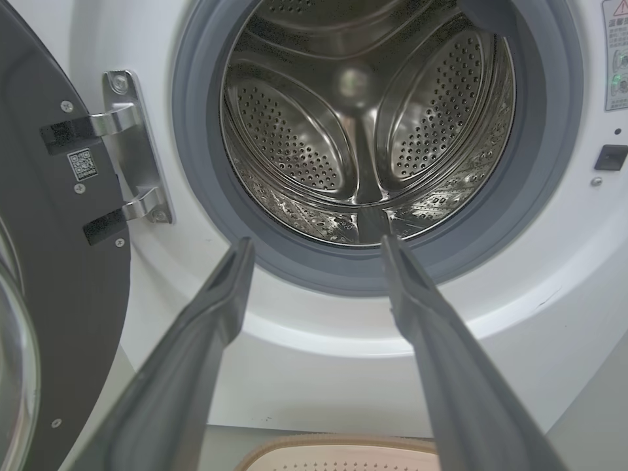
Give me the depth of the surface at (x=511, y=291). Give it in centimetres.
Looks like 35.0cm.
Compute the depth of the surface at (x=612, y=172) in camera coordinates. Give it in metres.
It's 0.266m away.
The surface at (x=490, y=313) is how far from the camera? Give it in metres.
Approximately 0.365m.
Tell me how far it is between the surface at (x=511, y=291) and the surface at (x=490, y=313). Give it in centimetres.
Roughly 3.5cm.
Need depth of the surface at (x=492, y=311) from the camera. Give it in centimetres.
The depth is 36.4cm.
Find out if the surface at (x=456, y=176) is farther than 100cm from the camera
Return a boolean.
False
